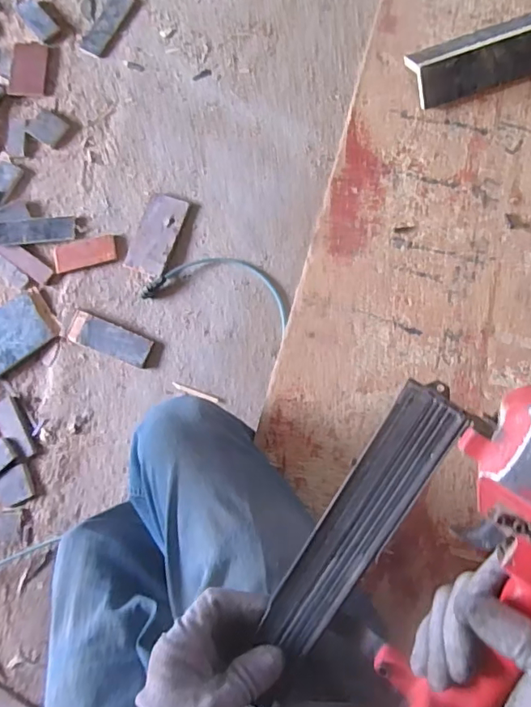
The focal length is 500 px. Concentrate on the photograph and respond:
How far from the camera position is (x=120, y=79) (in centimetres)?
137.7

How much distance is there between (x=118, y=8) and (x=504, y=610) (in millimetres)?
1658

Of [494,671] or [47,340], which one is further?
[47,340]

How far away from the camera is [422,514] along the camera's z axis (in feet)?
1.703

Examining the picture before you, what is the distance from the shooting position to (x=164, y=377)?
127.2 cm

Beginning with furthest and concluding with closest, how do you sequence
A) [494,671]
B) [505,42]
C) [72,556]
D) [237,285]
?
[237,285] → [72,556] → [505,42] → [494,671]

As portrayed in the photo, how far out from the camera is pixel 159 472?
522mm

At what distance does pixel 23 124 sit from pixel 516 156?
135.2 centimetres

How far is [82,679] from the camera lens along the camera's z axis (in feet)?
1.788

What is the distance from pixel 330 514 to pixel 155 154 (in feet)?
3.995

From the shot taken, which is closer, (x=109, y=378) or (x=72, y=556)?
(x=72, y=556)

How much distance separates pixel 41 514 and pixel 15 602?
196 millimetres

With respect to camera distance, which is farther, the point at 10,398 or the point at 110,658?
the point at 10,398

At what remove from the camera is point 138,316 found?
4.263 feet

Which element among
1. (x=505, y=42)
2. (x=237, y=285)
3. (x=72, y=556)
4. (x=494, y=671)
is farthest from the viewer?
(x=237, y=285)

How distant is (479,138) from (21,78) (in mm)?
1360

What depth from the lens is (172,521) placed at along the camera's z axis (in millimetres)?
505

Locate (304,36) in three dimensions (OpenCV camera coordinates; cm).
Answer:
(10.7, -85.5, 129.2)

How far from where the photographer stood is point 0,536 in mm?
1285

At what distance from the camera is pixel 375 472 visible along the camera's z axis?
338mm

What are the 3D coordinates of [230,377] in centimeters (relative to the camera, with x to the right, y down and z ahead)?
(-8.1, 5.5, 123.7)

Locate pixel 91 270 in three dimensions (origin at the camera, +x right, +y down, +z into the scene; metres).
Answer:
(-0.447, -0.219, 1.334)

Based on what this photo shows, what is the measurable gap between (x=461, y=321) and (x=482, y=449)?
0.904 feet
